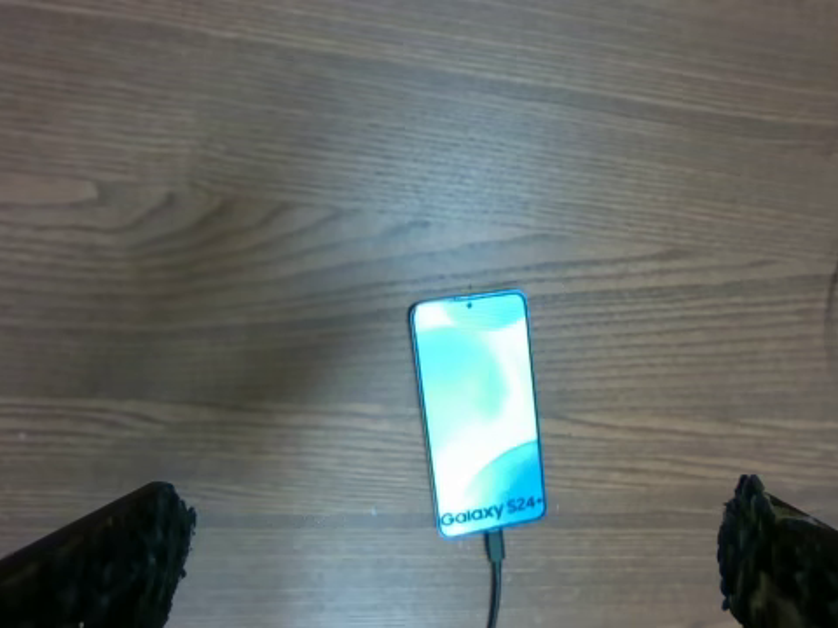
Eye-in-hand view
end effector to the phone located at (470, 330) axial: 0.249m
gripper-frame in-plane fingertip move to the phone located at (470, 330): right 0.006m and down 0.095m
